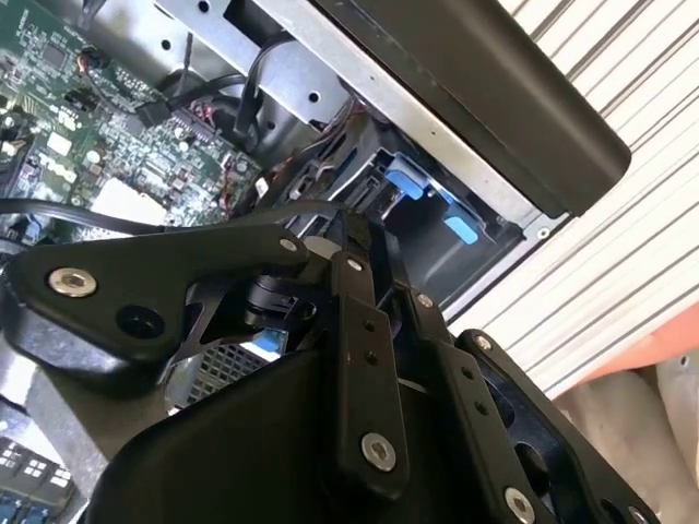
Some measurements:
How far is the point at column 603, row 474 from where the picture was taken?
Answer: about 8.6 cm
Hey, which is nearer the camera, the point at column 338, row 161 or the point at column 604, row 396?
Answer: the point at column 338, row 161
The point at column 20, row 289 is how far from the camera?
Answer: about 6.3 cm
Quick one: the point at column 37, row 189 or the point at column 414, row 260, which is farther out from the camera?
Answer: the point at column 37, row 189
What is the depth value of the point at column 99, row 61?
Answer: about 26.3 cm
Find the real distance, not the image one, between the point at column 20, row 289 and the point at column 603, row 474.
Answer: about 10.9 cm
